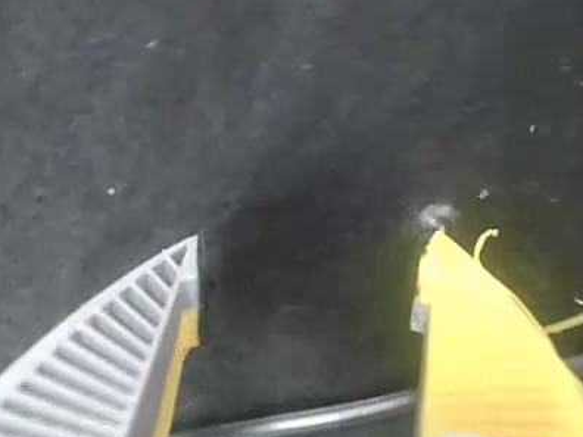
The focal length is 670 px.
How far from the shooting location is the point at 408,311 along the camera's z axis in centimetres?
14.1

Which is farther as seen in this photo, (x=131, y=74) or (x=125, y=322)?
(x=131, y=74)

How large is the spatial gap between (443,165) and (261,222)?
3.9cm

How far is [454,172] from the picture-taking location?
135mm

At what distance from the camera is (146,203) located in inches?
5.40

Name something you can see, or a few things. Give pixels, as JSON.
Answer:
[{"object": "thin cable", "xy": [292, 420]}]

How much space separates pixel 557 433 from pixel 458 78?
0.070m

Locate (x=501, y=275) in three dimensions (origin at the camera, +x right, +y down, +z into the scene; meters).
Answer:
(0.043, 0.012, 0.139)

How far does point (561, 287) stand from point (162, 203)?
8.3cm

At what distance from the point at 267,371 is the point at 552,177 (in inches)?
2.77

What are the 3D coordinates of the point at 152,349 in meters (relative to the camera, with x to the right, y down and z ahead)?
(-0.020, 0.019, 0.100)

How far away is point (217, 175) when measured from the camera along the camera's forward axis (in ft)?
0.445

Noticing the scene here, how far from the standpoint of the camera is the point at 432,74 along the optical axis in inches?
5.13

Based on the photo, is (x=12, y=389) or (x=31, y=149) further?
(x=31, y=149)

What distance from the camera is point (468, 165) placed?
13.4 centimetres

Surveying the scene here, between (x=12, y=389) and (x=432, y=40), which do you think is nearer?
(x=12, y=389)

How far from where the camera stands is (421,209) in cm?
13.6

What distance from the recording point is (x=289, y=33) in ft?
0.423
